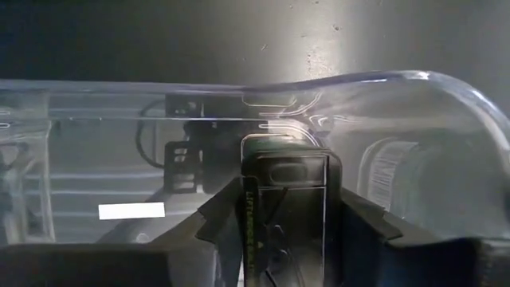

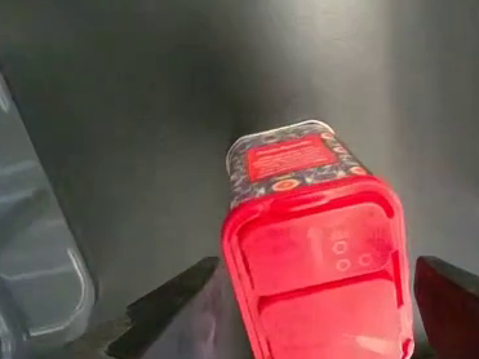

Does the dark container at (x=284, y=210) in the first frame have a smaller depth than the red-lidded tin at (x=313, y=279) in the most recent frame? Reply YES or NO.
YES
